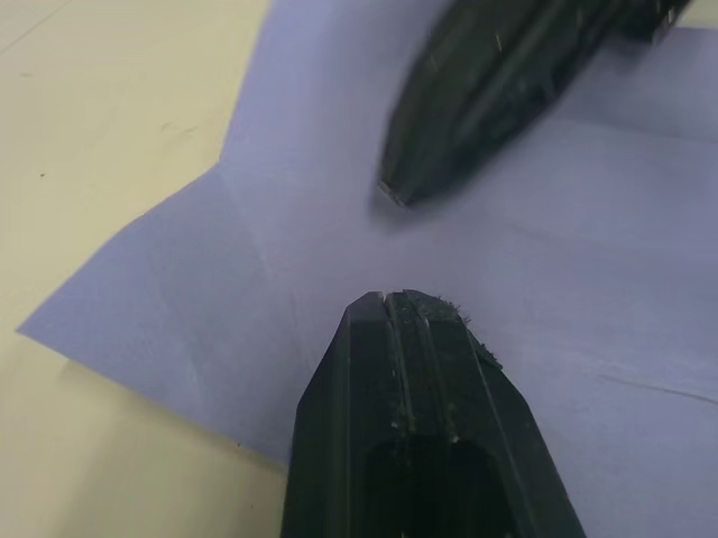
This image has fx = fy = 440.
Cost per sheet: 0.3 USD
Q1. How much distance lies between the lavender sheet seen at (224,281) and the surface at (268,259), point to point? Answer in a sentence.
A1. My estimate is 1.1 centimetres.

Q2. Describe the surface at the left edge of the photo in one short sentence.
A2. It is a smooth, pale yellowish or cream surface with a few small marks.

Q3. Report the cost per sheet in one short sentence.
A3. The cost per sheet is 0.3 USD.

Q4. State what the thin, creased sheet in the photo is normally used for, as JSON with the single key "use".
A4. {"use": "writing, drawing or wrapping"}

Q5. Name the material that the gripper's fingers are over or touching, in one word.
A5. Paper

